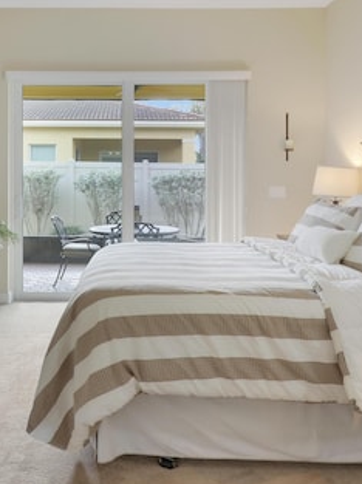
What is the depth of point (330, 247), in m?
2.574
